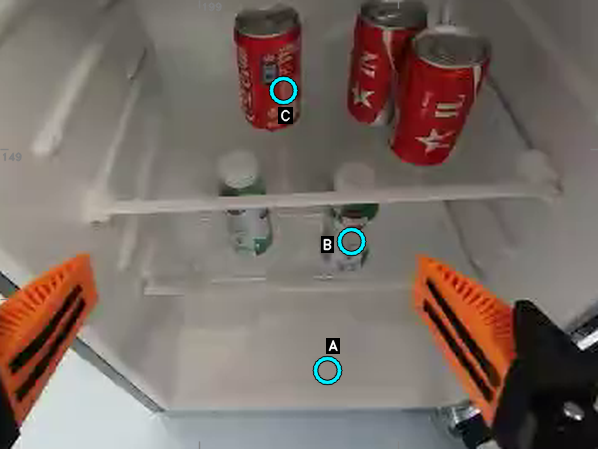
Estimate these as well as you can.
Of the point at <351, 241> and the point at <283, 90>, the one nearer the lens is the point at <283, 90>.
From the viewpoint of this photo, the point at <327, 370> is 64.1 centimeters away.
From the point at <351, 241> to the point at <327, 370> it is 27.7 centimeters.
